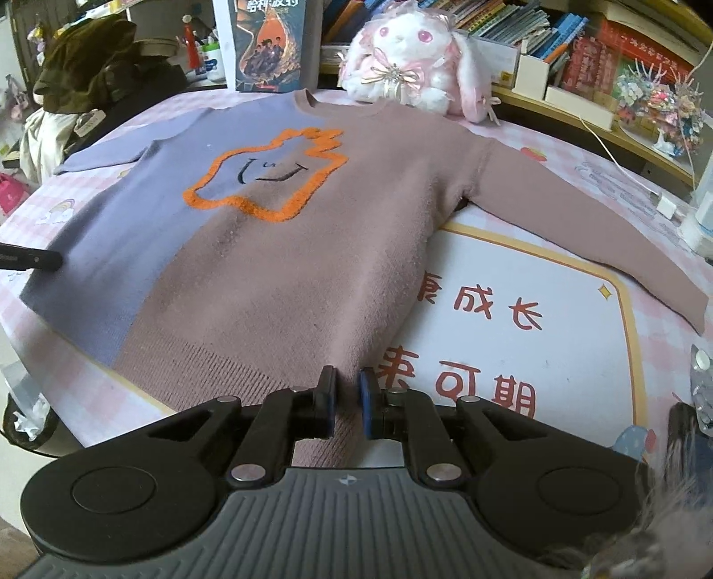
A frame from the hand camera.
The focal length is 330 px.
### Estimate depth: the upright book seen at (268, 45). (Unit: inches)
17.5 inches.

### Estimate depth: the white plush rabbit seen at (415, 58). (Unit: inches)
13.8 inches.

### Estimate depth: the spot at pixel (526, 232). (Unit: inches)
9.9 inches.

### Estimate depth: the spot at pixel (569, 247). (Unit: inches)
9.3 inches.

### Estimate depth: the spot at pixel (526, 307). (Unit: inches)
7.9 inches.

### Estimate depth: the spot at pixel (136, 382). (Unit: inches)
6.6 inches.

